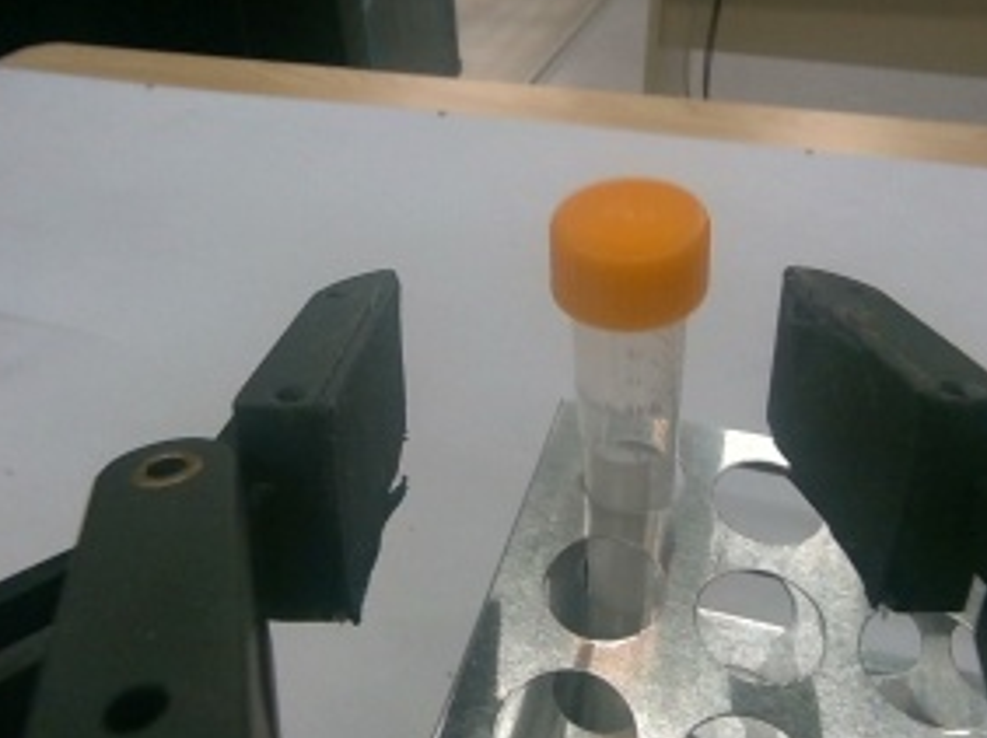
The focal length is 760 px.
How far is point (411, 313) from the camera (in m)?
0.29
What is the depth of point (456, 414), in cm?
25.0
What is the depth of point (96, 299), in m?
0.30
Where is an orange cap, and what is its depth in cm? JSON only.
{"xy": [631, 225], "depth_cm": 9.7}
